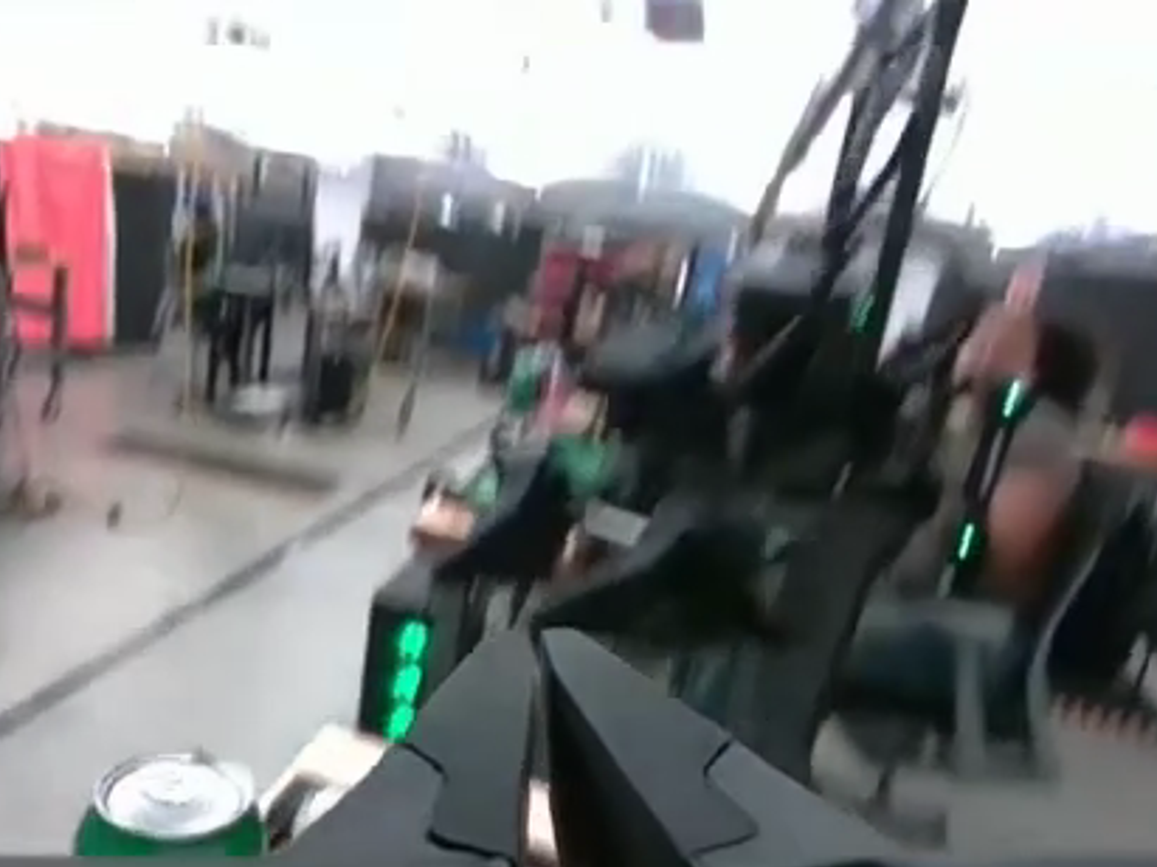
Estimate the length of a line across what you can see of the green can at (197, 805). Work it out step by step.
Physical span ≈ 6.0 cm
Edges: (88, 805), (257, 805)
Apparent span = 257 - 88 = 169 px
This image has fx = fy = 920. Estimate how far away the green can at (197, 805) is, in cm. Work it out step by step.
Distance from the camera = focal length × physical span / apparent span = 920 × 6.0 / 169 = 32.7 cm
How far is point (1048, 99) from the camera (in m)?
4.309
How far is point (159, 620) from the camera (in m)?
3.151
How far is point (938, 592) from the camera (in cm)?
178.5
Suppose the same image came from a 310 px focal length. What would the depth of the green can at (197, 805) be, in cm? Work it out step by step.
Distance from the camera = focal length × physical span / apparent span = 310 × 6.0 / 169 = 11.0 cm
